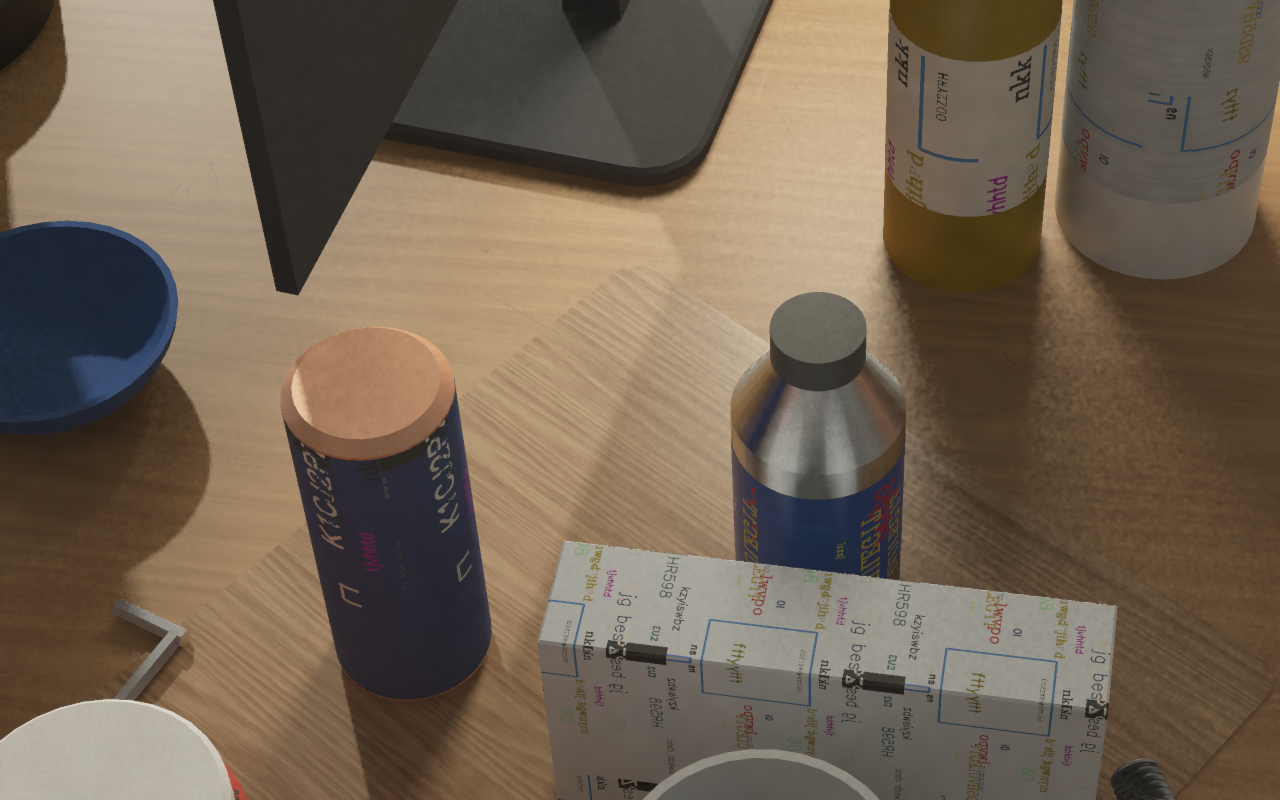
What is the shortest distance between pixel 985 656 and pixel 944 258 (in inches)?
9.63

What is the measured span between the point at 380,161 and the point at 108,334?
0.133 meters

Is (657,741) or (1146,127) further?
(1146,127)

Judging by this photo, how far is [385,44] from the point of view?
0.930 metres

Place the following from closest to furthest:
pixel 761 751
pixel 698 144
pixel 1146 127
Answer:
pixel 761 751 < pixel 1146 127 < pixel 698 144

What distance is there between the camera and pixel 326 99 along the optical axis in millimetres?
888

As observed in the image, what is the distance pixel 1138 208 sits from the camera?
3.248 feet

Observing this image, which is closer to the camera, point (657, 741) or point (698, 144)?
point (657, 741)

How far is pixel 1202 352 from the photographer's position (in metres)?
0.990

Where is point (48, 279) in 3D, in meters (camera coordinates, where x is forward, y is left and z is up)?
(1.026, 0.224, 0.046)

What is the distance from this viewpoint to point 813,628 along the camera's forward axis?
0.805 m

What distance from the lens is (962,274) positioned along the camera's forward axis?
1008 mm

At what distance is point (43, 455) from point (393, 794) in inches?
7.97

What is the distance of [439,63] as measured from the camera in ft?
3.604

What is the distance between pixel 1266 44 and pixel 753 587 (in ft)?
0.932

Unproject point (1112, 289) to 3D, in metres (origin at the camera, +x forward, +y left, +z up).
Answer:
(1.013, -0.176, 0.041)

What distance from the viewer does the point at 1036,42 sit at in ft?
3.055
